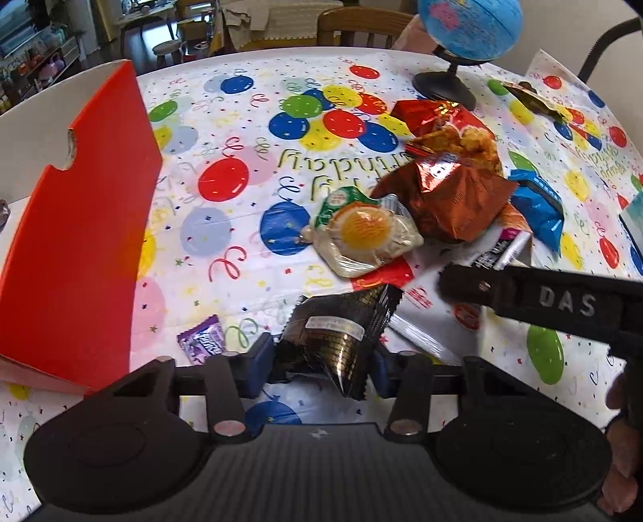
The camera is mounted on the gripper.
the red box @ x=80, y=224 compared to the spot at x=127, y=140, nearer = the red box @ x=80, y=224
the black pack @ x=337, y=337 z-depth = 11.8 cm
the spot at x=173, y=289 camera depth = 17.9 cm
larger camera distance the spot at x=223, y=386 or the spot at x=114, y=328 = the spot at x=114, y=328
